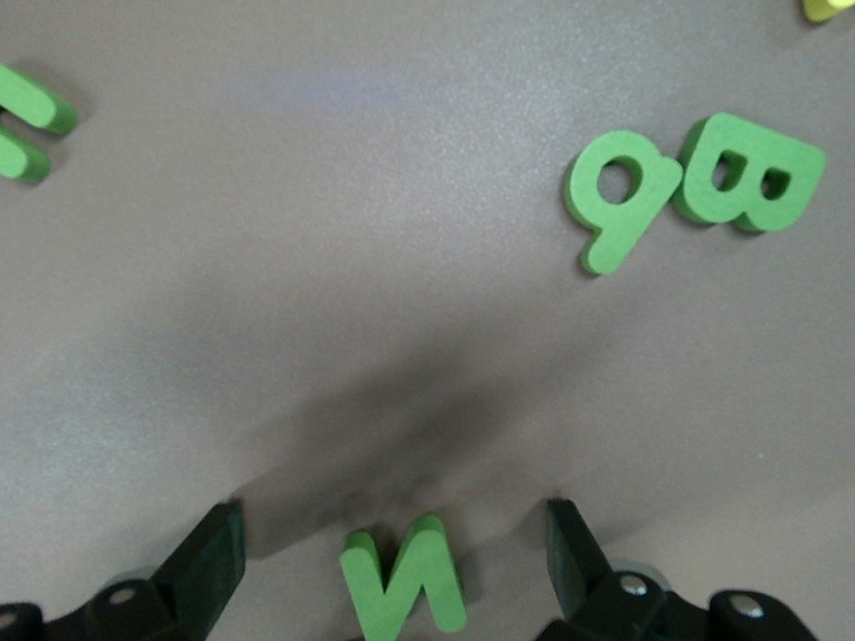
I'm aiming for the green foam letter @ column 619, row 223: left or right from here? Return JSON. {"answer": "right"}
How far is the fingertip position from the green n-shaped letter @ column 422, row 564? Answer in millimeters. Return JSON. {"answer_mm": 25}
